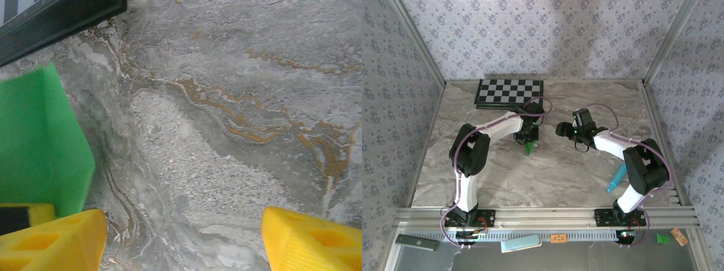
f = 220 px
Query: sideways offset the green paper near (x=39, y=141) vs gripper
Result: left: 12.3 centimetres
Query: How far forward until the jaws are level with the green paper near (x=39, y=141)?
Result: about 10.0 centimetres
